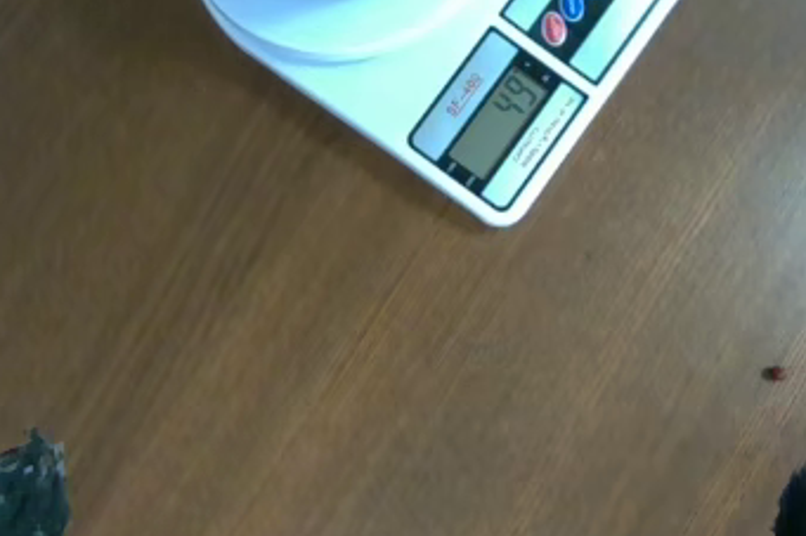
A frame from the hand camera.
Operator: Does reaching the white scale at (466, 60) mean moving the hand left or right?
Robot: right
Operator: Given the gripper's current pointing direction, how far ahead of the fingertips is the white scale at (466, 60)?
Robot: about 27.7 cm
